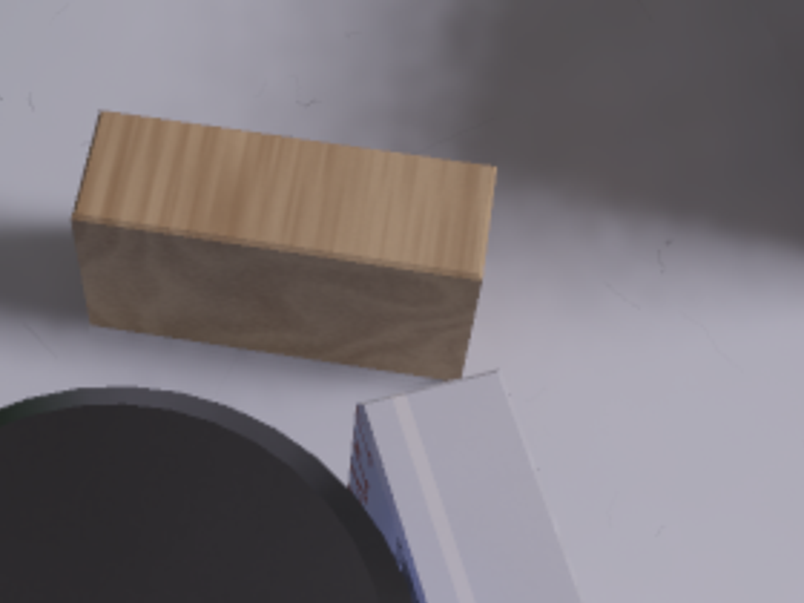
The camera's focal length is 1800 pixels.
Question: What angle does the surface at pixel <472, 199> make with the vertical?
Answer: 89 degrees

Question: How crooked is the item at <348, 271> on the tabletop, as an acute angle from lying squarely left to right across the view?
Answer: 8 degrees

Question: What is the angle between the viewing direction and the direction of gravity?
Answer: 28 degrees

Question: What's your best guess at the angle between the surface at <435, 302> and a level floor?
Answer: 90 degrees

